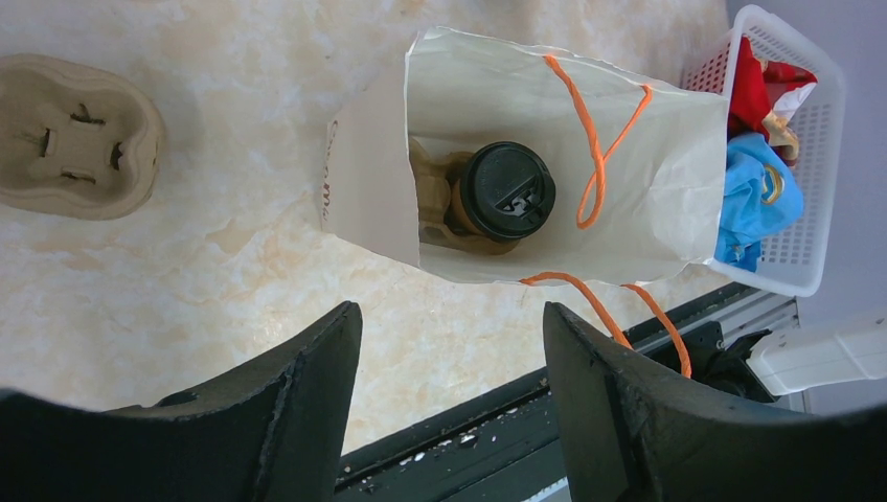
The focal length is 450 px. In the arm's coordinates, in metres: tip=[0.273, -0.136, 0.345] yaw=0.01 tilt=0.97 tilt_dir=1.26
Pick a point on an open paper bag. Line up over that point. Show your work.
Open paper bag: at (669, 178)
Going straight down, the gripper lands at: (311, 279)
Error right in the picture ≈ 0.216 m
Error up in the picture ≈ 0.077 m
Picture right, in the arm's axes = (cos(yaw), sin(yaw)) = (cos(0.01), sin(0.01)) = (1.000, 0.010)
Picture up, in the arm's axes = (-sin(yaw), cos(yaw)) = (-0.010, 1.000)
Move = error right × picture right + error up × picture up = 0.216 × (1.000, 0.010) + 0.077 × (-0.010, 1.000) = (0.215, 0.079) m
Target = tip + move = (0.273, -0.136) + (0.215, 0.079) = (0.488, -0.057) m
Length of the move = √(0.215² + 0.079²) = 0.229 m
Already lined up (within 0.02 m)? 0.229 ≥ 0.02, so no
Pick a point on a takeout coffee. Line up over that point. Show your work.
Takeout coffee: at (507, 194)
Going straight down, the gripper lands at: (311, 279)
Error right in the picture ≈ 0.147 m
Error up in the picture ≈ 0.077 m
Picture right, in the arm's axes = (cos(yaw), sin(yaw)) = (cos(0.01), sin(0.01)) = (1.000, 0.010)
Picture up, in the arm's axes = (-sin(yaw), cos(yaw)) = (-0.010, 1.000)
Move = error right × picture right + error up × picture up = 0.147 × (1.000, 0.010) + 0.077 × (-0.010, 1.000) = (0.146, 0.078) m
Target = tip + move = (0.273, -0.136) + (0.146, 0.078) = (0.419, -0.058) m
Length of the move = √(0.146² + 0.078²) = 0.166 m
Already lined up (within 0.02 m)? 0.166 ≥ 0.02, so no
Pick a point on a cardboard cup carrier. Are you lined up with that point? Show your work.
Cardboard cup carrier: at (72, 141)
Going straight down, the gripper lands at: (311, 279)
Error right in the picture ≈ -0.183 m
Error up in the picture ≈ 0.109 m
Picture right, in the arm's axes = (cos(yaw), sin(yaw)) = (cos(0.01), sin(0.01)) = (1.000, 0.010)
Picture up, in the arm's axes = (-sin(yaw), cos(yaw)) = (-0.010, 1.000)
Move = error right × picture right + error up × picture up = -0.183 × (1.000, 0.010) + 0.109 × (-0.010, 1.000) = (-0.184, 0.107) m
Target = tip + move = (0.273, -0.136) + (-0.184, 0.107) = (0.089, -0.029) m
Length of the move = √((-0.184)² + 0.107²) = 0.213 m
Lined up (within 0.02 m)? 0.213 ≥ 0.02, so no
